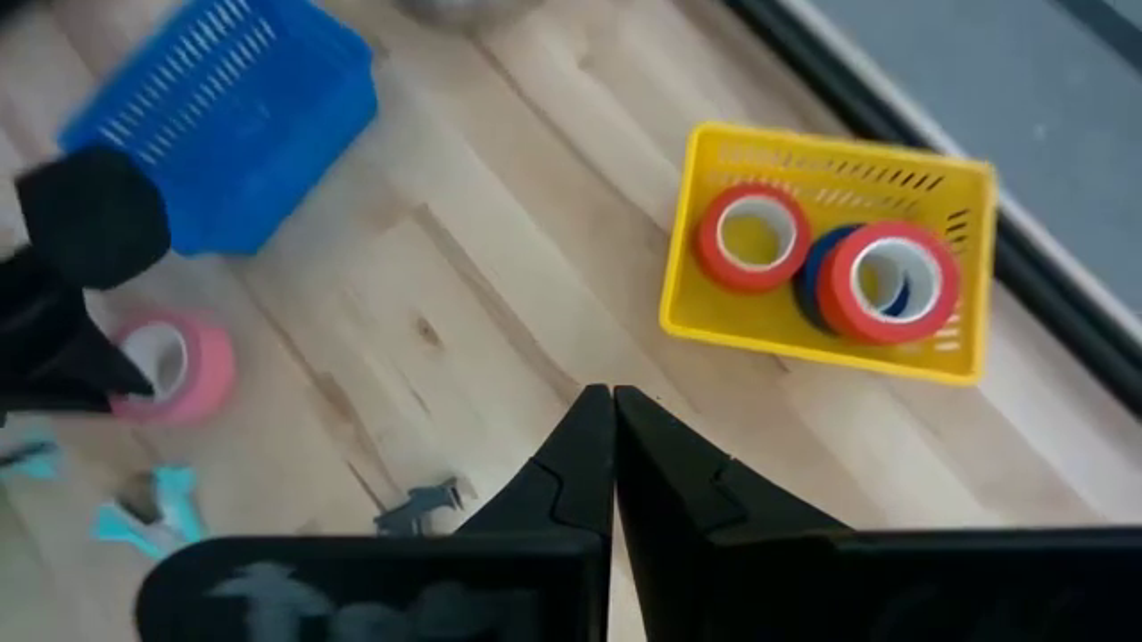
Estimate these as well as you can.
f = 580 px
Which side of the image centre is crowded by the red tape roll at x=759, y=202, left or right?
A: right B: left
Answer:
A: right
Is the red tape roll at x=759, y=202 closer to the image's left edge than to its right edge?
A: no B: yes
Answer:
A: no
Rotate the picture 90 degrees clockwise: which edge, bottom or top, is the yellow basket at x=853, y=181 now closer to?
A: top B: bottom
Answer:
B: bottom
